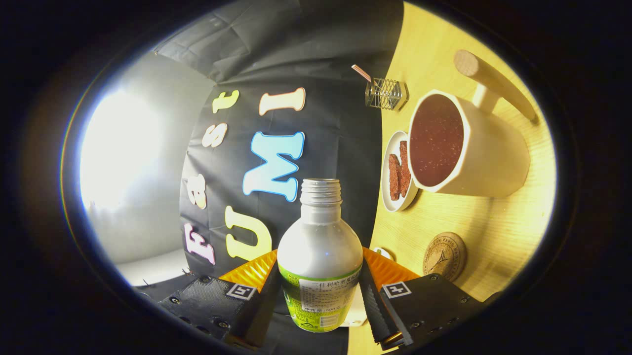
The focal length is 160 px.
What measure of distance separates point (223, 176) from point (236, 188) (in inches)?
5.05

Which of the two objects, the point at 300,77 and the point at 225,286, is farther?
the point at 300,77

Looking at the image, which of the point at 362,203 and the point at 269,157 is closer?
the point at 362,203

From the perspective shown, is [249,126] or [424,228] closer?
[424,228]

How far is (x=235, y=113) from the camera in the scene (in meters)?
0.805

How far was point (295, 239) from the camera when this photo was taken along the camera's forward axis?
3.87 inches

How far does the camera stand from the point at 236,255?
0.687 m

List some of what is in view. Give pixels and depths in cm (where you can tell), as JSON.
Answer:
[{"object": "cream cup", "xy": [474, 148]}, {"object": "wire-mesh holder", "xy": [386, 93]}, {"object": "bright lamp glare", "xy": [118, 148]}, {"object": "round wooden coaster", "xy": [444, 256], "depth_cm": 13.6}, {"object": "uncapped bottle", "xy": [320, 246], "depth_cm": 9.2}, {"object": "small white dish", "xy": [390, 190], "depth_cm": 35.9}]

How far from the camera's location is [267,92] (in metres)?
0.773

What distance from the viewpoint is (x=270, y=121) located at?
2.413 feet

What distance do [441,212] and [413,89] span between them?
31.2 centimetres

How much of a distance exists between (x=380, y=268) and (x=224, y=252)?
926mm

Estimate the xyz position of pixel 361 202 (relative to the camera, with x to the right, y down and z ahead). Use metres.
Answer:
(0.155, 0.083, 0.603)

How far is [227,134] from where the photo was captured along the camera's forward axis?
31.24 inches

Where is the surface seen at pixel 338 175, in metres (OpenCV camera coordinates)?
(0.070, -0.039, 0.631)

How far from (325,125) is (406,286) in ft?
2.312

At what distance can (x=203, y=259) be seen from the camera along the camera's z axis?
0.754 meters

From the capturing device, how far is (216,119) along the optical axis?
84.4 centimetres
